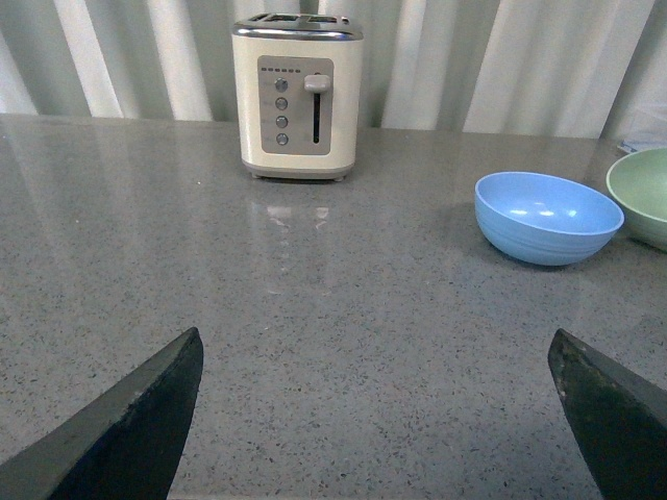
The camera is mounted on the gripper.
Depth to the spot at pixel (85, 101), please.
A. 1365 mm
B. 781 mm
B
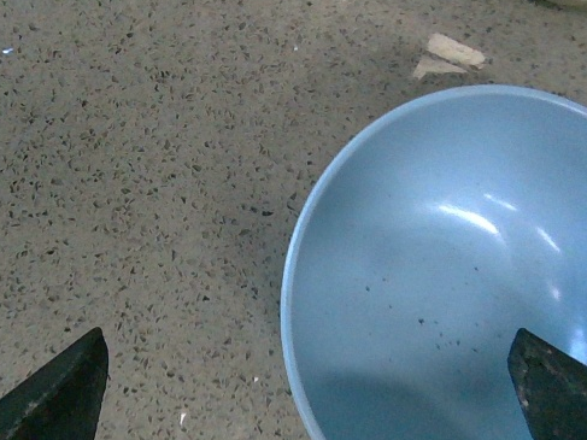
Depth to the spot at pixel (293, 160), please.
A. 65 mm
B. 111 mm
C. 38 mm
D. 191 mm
D
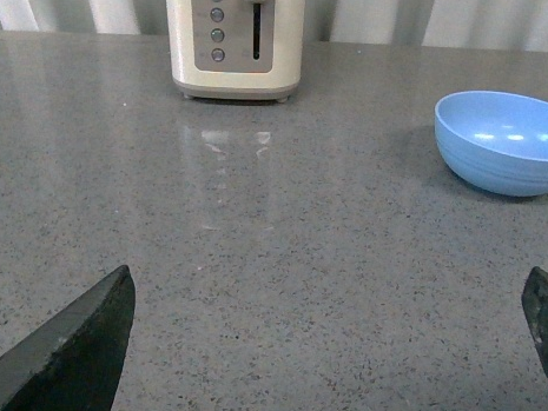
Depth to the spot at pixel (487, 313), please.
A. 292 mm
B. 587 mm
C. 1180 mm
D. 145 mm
A
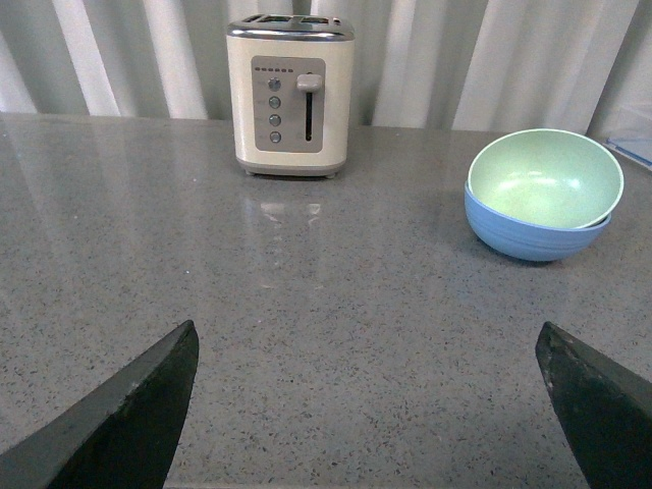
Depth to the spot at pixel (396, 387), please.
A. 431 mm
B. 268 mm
B
